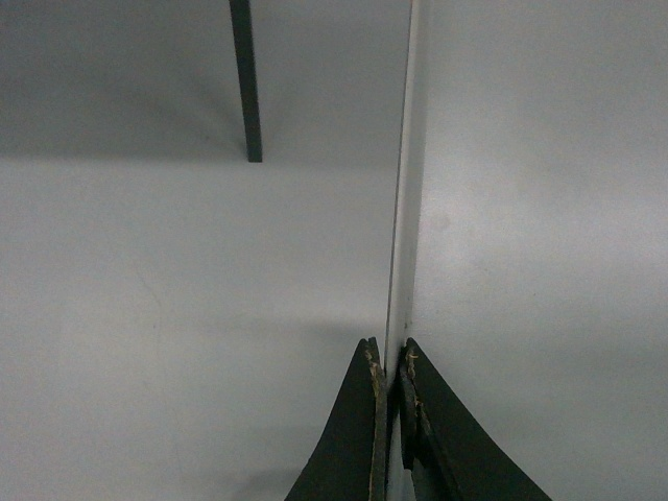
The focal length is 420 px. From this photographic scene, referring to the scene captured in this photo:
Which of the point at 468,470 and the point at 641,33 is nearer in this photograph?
the point at 468,470

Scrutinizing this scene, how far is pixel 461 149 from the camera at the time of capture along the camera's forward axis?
0.383 ft

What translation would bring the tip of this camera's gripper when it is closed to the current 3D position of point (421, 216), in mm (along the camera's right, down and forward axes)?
(14, -35, 24)

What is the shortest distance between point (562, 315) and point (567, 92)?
0.065m

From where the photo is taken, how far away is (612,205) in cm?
11.7

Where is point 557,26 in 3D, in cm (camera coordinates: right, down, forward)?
(6.4, -7.0, 12.6)

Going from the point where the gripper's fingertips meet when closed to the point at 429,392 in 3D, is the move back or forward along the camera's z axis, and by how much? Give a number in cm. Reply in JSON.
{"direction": "back", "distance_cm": 2.2}

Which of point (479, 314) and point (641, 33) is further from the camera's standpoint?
point (641, 33)

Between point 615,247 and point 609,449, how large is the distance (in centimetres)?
5.2

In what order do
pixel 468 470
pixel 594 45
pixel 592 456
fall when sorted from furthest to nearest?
pixel 594 45 > pixel 592 456 > pixel 468 470

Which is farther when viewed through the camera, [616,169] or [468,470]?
[616,169]

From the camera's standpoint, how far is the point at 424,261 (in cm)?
12.1

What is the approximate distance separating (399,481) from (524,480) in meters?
0.034

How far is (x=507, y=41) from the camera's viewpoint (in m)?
0.122

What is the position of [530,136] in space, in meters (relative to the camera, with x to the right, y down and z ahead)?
(0.053, -0.035, 0.118)

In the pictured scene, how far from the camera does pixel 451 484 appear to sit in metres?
0.064

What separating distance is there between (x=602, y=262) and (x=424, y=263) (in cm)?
4.8

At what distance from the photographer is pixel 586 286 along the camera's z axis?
112 millimetres

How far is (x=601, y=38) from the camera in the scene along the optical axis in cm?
12.6

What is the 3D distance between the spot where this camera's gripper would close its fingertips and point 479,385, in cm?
2.7

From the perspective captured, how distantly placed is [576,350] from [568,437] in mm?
22

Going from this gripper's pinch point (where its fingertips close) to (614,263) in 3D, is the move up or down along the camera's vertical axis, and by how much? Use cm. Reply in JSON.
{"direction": "up", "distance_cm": 2.2}

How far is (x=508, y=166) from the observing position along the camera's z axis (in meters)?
0.116

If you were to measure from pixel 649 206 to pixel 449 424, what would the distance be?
0.307ft

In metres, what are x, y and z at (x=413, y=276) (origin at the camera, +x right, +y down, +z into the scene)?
(0.021, 0.005, 0.124)

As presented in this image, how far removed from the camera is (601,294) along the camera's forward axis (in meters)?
0.112

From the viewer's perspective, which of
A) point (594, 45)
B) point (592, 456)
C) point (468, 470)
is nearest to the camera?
point (468, 470)
